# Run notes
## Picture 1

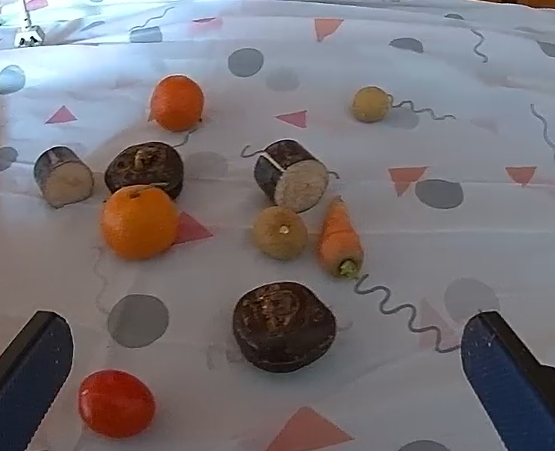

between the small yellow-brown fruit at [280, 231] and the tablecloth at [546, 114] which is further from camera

The tablecloth

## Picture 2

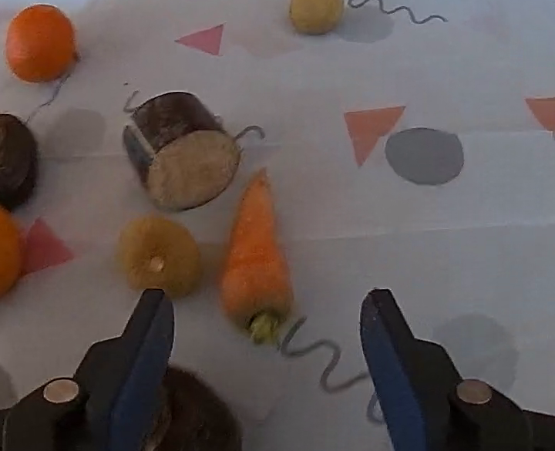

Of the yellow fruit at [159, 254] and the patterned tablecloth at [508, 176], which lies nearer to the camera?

The yellow fruit

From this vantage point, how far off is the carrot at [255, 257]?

~14.3 centimeters

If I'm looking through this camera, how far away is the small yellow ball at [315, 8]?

~20.3 centimeters

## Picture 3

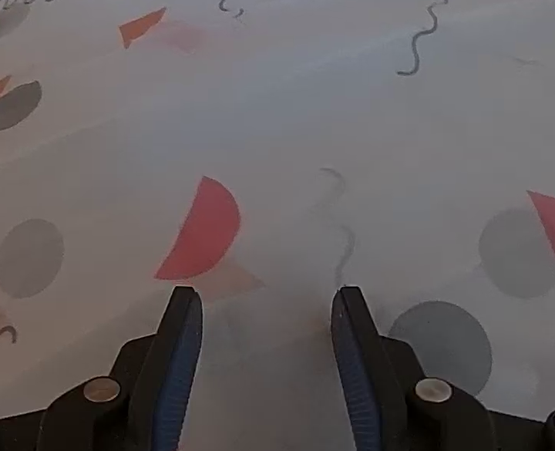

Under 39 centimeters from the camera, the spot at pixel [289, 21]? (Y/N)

Y

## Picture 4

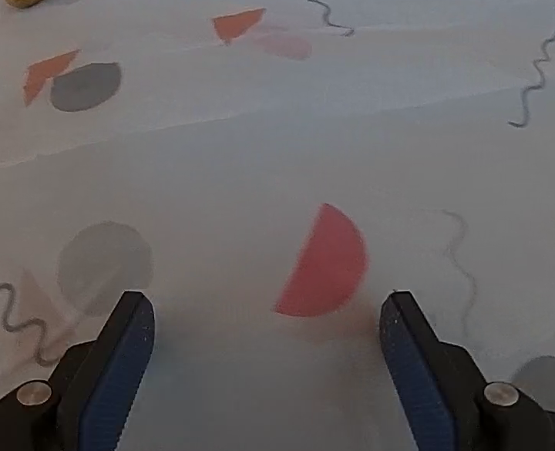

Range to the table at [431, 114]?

~16.5 centimeters

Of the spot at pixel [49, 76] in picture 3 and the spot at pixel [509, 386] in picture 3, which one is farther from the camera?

The spot at pixel [49, 76] in picture 3

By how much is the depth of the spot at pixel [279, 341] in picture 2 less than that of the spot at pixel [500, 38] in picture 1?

20.9 centimeters

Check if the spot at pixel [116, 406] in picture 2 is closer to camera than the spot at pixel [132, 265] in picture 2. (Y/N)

Y

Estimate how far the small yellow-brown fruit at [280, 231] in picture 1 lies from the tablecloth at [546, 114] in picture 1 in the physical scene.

~22.3 centimeters

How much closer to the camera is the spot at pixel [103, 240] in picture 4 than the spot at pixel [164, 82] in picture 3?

4.1 centimeters

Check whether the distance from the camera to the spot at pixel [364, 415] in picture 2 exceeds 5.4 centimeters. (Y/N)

Y

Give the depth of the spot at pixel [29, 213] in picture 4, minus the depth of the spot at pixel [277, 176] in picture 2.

-3.1 centimeters

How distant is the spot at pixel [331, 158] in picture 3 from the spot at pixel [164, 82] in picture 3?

~7.7 centimeters

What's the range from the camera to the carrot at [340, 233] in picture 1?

~23.7 centimeters

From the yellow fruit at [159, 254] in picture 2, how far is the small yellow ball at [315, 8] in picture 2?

~13.7 centimeters

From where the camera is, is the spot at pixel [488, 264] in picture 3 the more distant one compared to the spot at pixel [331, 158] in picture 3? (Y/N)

N

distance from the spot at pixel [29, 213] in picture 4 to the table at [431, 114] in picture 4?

~14.7 centimeters

